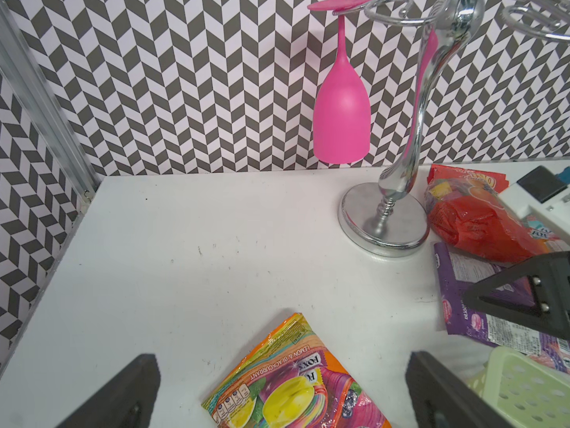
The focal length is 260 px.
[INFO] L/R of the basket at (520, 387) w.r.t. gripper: Right.
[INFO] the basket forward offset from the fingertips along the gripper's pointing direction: 90 millimetres.
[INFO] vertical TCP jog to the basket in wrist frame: Down by 168 millimetres.
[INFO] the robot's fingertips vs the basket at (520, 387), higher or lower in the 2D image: Higher.
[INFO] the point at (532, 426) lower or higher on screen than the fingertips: Lower.
